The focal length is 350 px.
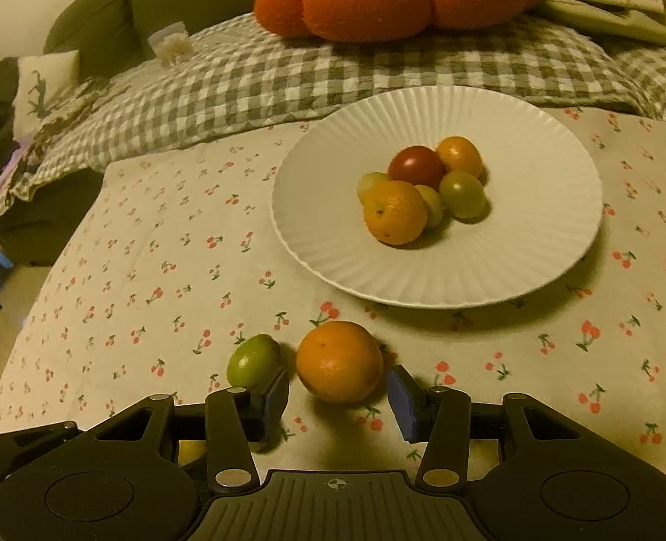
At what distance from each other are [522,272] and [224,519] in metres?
0.16

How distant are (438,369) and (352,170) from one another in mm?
152

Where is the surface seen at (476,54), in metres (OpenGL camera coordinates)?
(0.139, 0.216, -0.282)

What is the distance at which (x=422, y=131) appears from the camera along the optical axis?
0.841 feet

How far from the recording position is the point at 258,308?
219mm

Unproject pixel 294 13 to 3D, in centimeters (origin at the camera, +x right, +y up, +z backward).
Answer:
(-4.1, 26.8, -29.5)

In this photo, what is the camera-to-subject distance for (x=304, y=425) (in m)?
0.17

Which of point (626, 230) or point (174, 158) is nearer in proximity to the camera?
point (626, 230)

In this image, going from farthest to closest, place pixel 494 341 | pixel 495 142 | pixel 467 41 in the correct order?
1. pixel 467 41
2. pixel 495 142
3. pixel 494 341

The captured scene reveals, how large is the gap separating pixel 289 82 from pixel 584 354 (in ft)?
1.16

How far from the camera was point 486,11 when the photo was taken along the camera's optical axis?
0.24m

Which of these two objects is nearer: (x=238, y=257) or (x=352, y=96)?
(x=238, y=257)

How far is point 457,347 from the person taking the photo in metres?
0.17

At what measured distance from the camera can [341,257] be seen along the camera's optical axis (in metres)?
0.19

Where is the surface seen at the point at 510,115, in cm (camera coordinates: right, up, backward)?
(13.2, 11.8, -22.3)

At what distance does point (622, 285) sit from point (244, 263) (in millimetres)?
249

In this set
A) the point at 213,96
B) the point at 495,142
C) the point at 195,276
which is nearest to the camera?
the point at 495,142

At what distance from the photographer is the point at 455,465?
5.9cm

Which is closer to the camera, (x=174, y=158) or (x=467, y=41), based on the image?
(x=467, y=41)

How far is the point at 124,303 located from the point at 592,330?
33.9cm

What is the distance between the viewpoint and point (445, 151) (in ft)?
0.71

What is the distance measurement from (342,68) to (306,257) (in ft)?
0.80

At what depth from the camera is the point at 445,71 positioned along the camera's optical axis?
0.946ft
